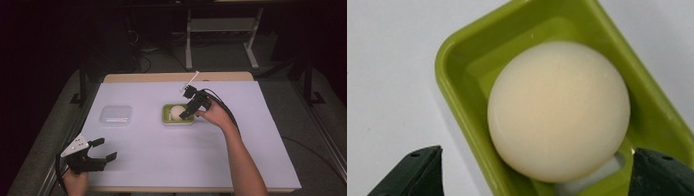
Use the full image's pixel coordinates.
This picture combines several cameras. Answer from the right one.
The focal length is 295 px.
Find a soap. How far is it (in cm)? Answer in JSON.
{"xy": [556, 110], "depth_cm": 12.9}
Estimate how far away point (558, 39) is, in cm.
17.3
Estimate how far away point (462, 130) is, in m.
0.148
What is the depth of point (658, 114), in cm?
14.1
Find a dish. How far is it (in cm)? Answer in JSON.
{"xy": [492, 56], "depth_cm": 17.1}
